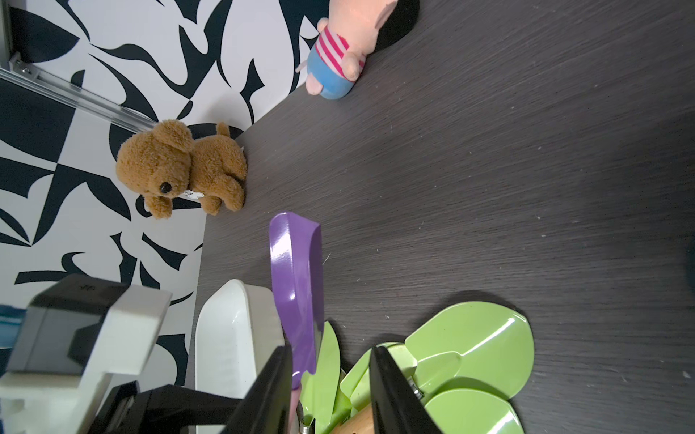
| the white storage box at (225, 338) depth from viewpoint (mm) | 429 |
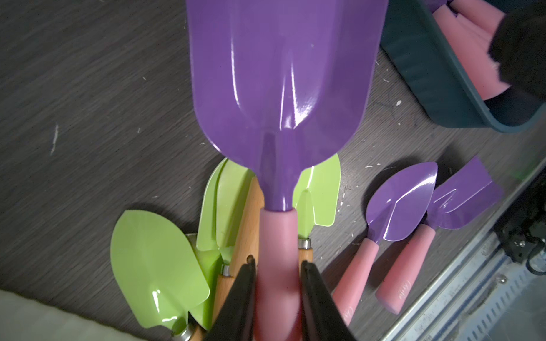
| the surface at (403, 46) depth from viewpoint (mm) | 187 |
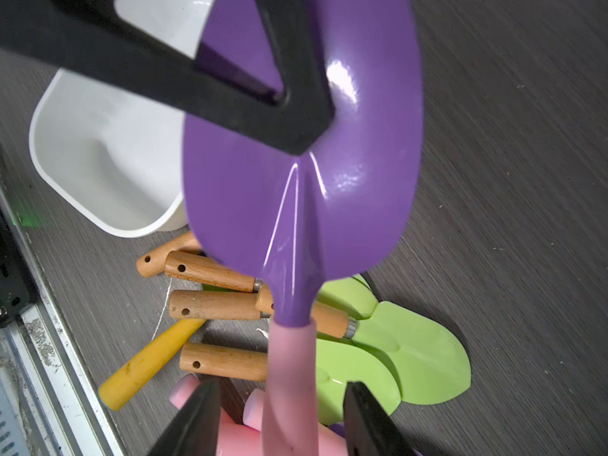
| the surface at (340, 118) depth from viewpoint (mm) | 85 |
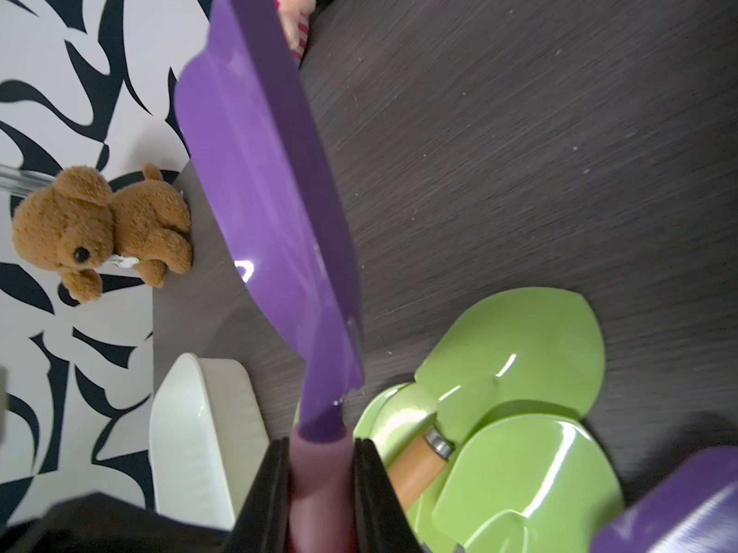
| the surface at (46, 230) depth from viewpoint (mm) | 349 |
